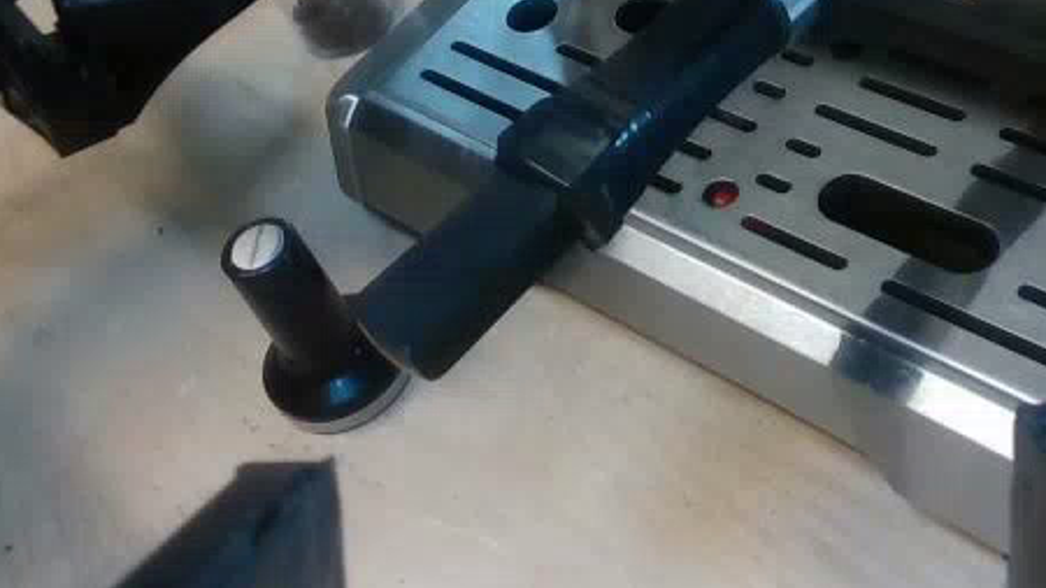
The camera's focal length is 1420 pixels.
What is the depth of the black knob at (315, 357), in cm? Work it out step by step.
True span ≈ 7.6 cm
Opposite edges: (227, 244), (366, 422)
Span in pixels = √((366 - 227)² + (422 - 244)²) = 226 px
Distance = focal length × true span / span in pixels = 1420 × 7.6 / 226 = 47.8 cm
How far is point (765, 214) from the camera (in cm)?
42.4
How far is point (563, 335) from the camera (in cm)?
48.2
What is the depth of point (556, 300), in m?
0.492
